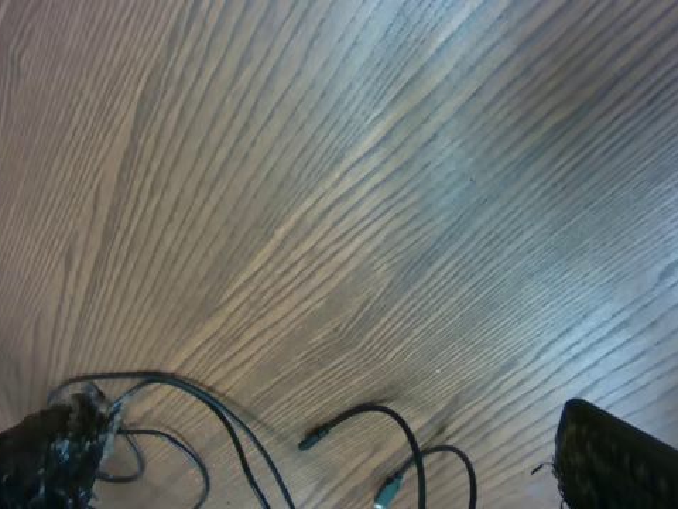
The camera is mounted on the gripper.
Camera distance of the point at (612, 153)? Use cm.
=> It's 22.2 cm away.
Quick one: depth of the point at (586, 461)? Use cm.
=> I'd estimate 8.5 cm.
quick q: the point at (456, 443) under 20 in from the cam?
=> Yes.
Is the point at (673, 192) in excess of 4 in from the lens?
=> Yes.
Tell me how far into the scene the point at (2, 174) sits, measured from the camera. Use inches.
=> I'd estimate 13.8 in.
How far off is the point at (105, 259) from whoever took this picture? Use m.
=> Looks like 0.356 m.
